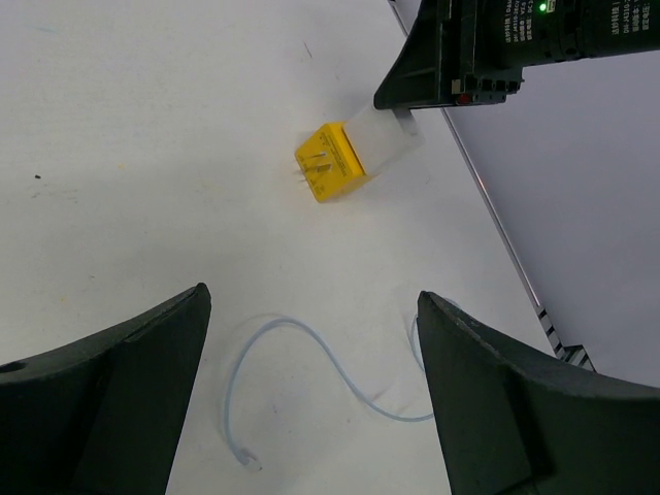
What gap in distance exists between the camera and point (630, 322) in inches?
23.79

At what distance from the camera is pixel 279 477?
0.992 ft

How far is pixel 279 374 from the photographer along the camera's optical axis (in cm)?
33.0

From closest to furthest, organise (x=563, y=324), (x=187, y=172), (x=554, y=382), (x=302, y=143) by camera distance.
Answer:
(x=554, y=382) → (x=187, y=172) → (x=302, y=143) → (x=563, y=324)

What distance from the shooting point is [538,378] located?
71 millimetres

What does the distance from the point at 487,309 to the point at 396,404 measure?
21.9 centimetres

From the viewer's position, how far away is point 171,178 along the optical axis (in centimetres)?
33.0

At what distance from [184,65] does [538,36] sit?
297mm

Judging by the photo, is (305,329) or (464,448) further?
(305,329)

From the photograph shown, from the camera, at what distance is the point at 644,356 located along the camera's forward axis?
1.985ft

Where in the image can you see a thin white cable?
(327, 349)

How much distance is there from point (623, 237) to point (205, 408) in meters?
0.609

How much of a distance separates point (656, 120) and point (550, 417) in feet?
2.088

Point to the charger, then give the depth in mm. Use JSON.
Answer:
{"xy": [387, 139], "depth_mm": 356}

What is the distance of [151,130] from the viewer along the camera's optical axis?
0.333 metres

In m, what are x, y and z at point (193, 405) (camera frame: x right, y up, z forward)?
(-0.095, -0.110, 0.283)

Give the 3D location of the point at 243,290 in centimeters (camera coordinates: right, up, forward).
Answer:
(-7.0, -3.3, 33.6)

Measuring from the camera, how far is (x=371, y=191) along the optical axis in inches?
18.78

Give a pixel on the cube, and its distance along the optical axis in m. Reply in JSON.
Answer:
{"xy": [330, 161], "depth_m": 0.390}

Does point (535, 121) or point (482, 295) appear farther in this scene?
point (535, 121)
